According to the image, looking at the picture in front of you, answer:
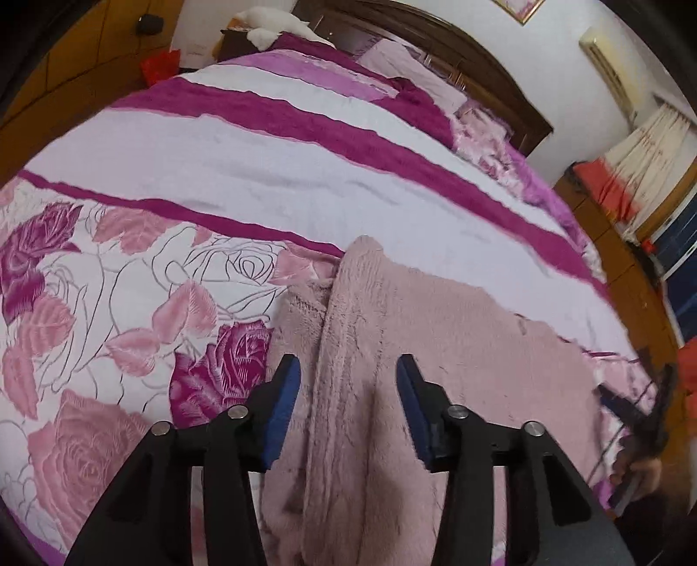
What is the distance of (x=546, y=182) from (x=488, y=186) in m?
2.068

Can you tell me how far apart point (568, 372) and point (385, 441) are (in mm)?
312

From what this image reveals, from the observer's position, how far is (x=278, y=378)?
9.6 centimetres

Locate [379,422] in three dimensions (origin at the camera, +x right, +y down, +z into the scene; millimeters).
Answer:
(16, 69, 129)

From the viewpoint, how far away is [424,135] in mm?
594

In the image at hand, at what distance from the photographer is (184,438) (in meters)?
0.062

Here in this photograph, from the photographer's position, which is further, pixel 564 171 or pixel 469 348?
pixel 564 171

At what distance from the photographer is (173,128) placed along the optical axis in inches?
8.95

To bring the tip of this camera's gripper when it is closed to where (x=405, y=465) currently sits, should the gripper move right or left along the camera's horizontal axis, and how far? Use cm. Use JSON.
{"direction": "right", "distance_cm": 3.1}

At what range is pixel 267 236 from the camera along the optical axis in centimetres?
19.5

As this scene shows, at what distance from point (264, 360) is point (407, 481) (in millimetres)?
103

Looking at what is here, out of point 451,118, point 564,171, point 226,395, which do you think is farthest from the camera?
point 564,171

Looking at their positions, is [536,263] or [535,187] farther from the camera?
[535,187]

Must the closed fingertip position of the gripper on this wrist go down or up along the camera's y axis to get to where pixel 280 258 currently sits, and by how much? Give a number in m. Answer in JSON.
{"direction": "up", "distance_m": 0.059}

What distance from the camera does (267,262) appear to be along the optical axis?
180 millimetres

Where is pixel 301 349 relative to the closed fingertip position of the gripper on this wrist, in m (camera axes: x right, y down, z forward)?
(-0.026, -0.002, 0.017)

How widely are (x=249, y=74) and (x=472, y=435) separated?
0.756m

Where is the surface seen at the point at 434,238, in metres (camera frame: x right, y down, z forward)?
(0.097, -0.060, 0.286)

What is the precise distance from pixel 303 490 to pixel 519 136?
2.291 m

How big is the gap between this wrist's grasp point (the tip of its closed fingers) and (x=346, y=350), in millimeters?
21

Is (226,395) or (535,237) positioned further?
(535,237)

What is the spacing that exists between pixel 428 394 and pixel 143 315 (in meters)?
0.150

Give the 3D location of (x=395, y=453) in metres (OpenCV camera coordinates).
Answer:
(0.025, 0.085, 0.121)

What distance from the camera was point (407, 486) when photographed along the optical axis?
4.41 inches

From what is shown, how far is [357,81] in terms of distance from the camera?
860 mm

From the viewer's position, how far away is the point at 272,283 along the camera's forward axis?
0.172 metres

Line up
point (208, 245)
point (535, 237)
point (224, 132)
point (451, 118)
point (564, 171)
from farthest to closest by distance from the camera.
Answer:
point (564, 171) → point (451, 118) → point (535, 237) → point (224, 132) → point (208, 245)
